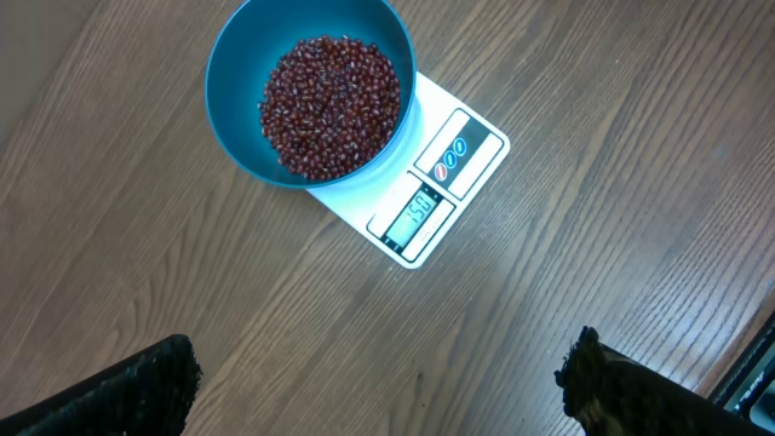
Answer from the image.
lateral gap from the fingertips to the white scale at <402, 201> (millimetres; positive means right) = 12
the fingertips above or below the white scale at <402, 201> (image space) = below
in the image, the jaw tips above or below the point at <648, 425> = above
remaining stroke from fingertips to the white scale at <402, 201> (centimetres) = 26
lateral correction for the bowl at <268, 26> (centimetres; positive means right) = -10
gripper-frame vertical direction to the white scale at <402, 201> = down
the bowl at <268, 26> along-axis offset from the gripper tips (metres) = 0.30
